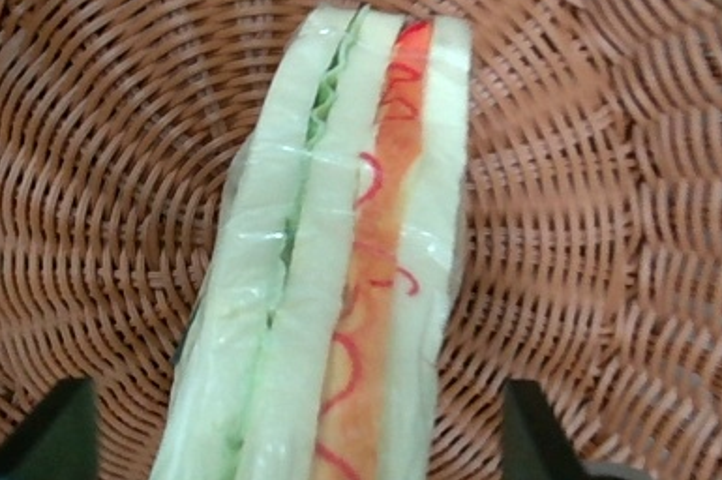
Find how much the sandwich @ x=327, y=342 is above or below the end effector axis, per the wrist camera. 2.1 cm up
